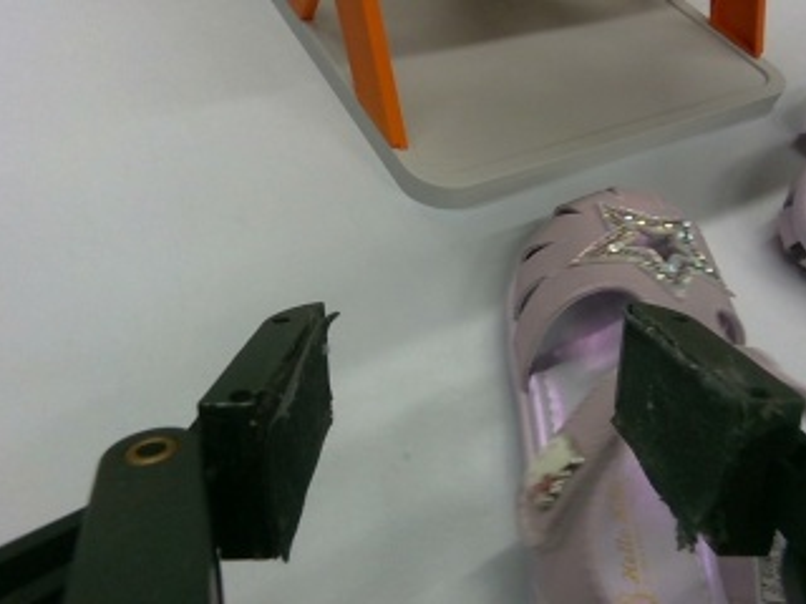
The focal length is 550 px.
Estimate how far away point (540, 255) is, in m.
0.185
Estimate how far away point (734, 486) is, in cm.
7.1
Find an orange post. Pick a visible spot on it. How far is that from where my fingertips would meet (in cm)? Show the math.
Where the fingertips would meet: pixel (479, 338), depth ≈ 11.4 cm
Orange post: pixel (741, 26), depth ≈ 31.7 cm
Ahead = object depth - fingertip depth = 31.7 - 11.4 = 20.3 cm
Right of the fingertips ≈ 17.1 cm
Down from the fingertips ≈ -16.9 cm
Straight-line distance = √(ahead² + right² + down²) = √(20.3² + 17.1² + (-16.9)²) = 31.5 cm
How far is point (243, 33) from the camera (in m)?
0.287
